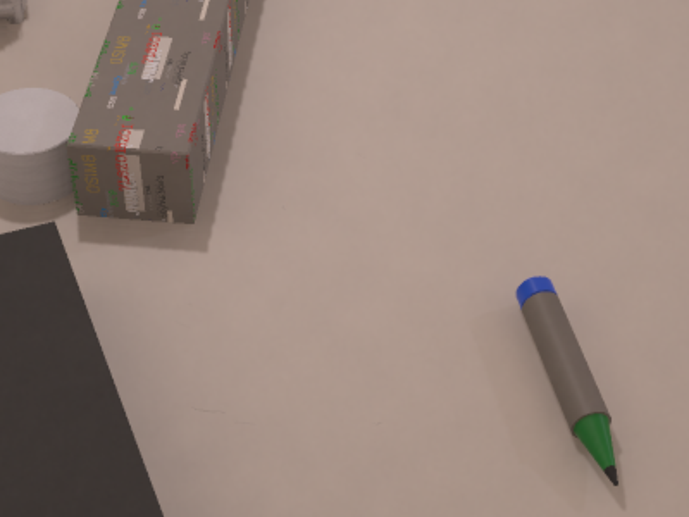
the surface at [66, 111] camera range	0.535 metres
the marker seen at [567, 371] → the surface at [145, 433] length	0.144 metres
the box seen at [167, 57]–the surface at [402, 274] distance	0.130 metres
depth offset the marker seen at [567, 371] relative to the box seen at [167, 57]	-0.084 metres
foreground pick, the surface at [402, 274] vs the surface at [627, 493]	the surface at [627, 493]
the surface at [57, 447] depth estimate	0.406 metres
